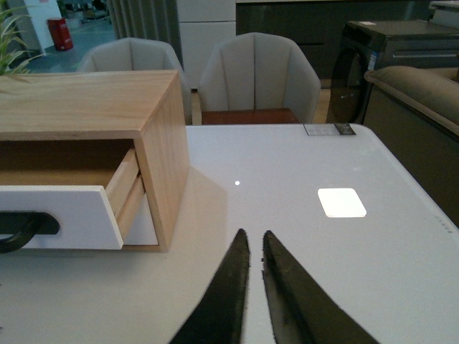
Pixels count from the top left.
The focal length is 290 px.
**Which way to the drawer seen at 88,191 from the tool tip, left or right?**
left

**From where this photo was taken, how far away is the drawer seen at 88,191 in cm?**
25.3

